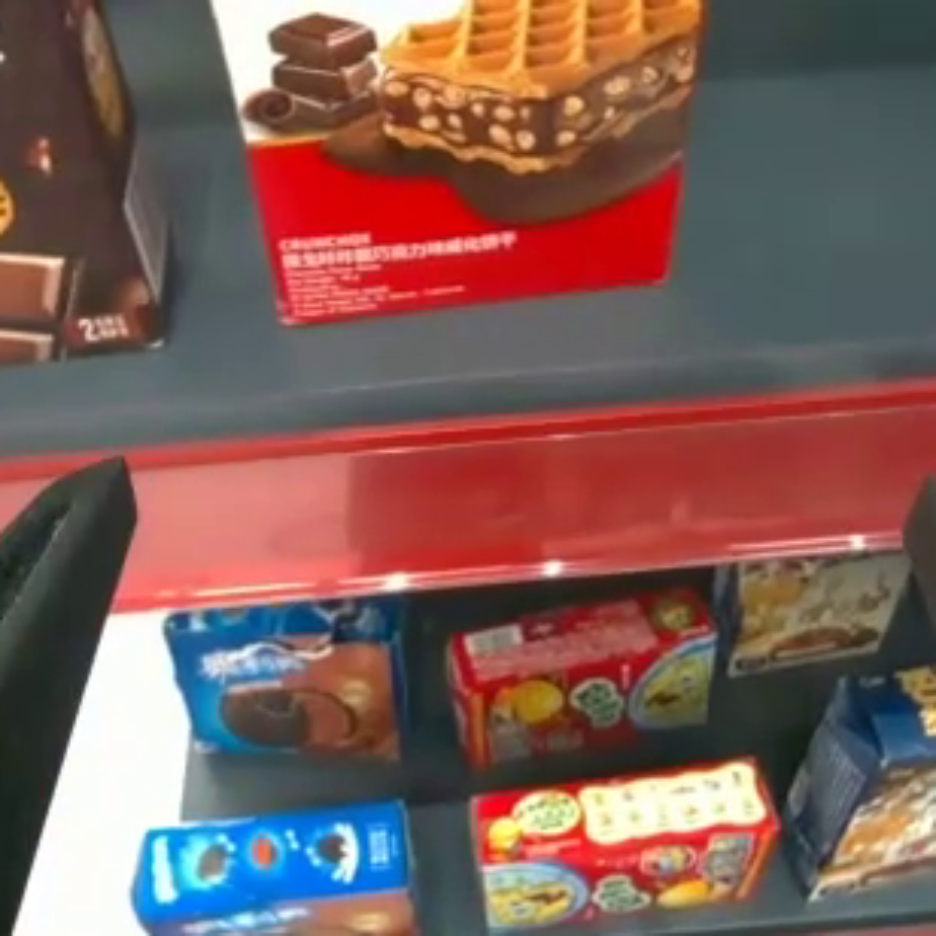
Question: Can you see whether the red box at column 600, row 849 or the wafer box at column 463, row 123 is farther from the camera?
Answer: the red box

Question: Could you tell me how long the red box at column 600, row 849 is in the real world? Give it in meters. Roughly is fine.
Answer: 0.15 meters

